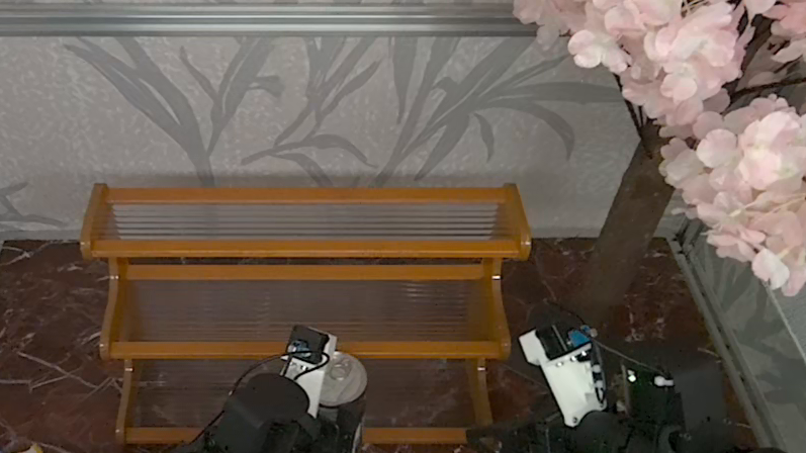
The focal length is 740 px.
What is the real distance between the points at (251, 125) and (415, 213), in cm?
29.7
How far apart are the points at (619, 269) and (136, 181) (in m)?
0.730
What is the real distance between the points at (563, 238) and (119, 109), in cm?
73.3
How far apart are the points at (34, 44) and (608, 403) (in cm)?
84.4
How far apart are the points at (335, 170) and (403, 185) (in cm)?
11.6
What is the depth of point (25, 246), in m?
1.242
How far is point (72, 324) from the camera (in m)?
1.128
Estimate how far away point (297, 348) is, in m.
0.688
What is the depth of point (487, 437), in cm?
69.6
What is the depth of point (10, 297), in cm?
115.8
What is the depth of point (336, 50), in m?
1.025
